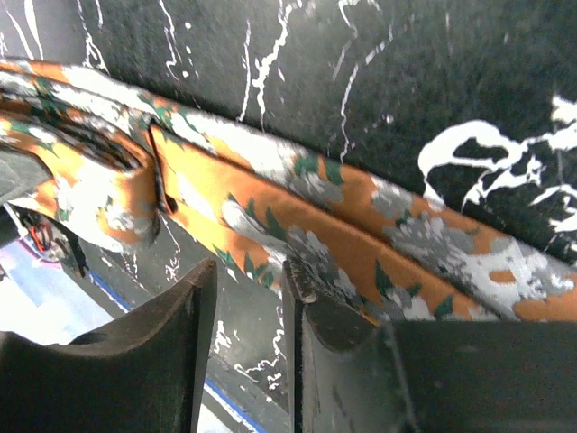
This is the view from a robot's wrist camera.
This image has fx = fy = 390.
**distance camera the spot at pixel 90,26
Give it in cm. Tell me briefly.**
The depth of the spot at pixel 90,26 is 15.0 cm.

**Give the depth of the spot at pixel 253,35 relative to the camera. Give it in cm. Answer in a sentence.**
Measured from the camera, the spot at pixel 253,35 is 10.8 cm away.

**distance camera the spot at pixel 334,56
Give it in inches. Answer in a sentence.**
Measured from the camera, the spot at pixel 334,56 is 3.8 in away.

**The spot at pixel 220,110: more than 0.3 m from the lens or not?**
No.

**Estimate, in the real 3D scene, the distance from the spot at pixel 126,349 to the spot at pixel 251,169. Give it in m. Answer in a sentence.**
A straight line from the spot at pixel 126,349 to the spot at pixel 251,169 would be 0.081 m long.

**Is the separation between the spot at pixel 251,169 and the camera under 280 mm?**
Yes.

